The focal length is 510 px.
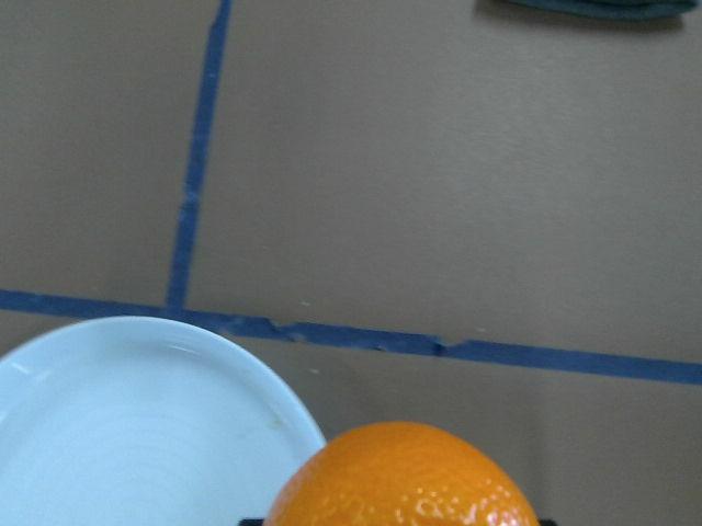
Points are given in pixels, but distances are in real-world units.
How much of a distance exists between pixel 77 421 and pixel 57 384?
0.063 feet

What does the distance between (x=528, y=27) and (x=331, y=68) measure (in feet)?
0.356

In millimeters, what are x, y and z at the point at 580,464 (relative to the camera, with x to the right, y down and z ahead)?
(101, 90, 223)

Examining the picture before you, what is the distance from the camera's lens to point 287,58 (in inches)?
10.76

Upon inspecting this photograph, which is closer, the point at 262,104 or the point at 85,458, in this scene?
the point at 85,458

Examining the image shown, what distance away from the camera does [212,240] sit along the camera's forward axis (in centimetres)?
25.2

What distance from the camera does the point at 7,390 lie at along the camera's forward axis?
0.743ft

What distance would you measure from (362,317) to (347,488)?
117 mm

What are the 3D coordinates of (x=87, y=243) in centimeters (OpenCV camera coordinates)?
(-13.2, -0.9, 25.3)

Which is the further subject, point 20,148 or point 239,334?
point 20,148

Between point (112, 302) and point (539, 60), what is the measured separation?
0.824ft

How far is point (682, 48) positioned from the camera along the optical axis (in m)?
0.268

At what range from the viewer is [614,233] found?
24.6cm

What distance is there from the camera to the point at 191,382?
231 mm

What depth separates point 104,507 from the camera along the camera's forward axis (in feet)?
0.732

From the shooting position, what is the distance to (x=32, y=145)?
0.873 ft

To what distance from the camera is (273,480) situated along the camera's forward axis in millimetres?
223

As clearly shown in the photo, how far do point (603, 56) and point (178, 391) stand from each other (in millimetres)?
274

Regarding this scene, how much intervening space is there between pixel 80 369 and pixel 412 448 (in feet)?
0.556

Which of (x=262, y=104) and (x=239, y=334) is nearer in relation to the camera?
(x=239, y=334)

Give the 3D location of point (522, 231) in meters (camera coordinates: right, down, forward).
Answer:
(0.083, -0.014, 0.248)
